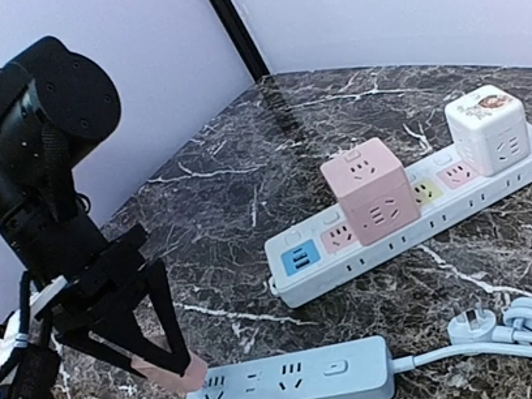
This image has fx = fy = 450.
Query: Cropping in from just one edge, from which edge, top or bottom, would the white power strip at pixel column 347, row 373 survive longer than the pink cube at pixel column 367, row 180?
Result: top
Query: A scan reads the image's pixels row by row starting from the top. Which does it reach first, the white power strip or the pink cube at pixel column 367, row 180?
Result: the pink cube
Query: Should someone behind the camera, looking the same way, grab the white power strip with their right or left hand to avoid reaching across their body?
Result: right
